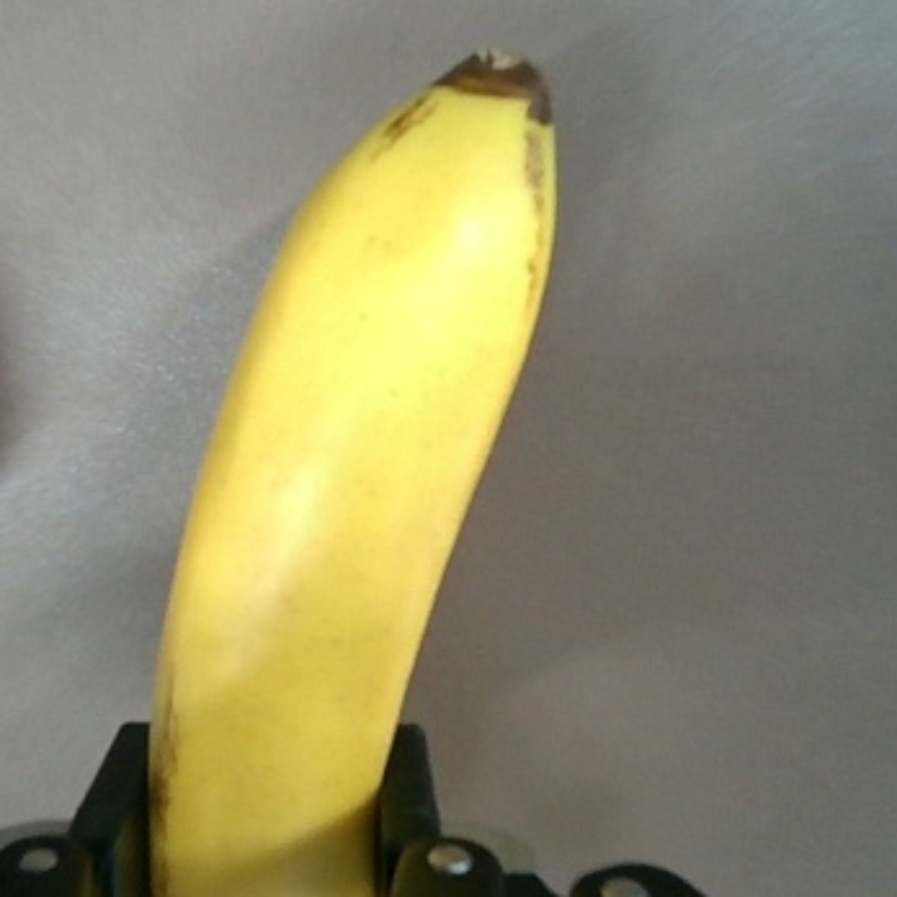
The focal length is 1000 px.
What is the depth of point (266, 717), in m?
0.128
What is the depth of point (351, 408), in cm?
12.2
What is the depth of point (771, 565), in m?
0.189
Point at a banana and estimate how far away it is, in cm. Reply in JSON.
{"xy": [400, 308], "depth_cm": 12.0}
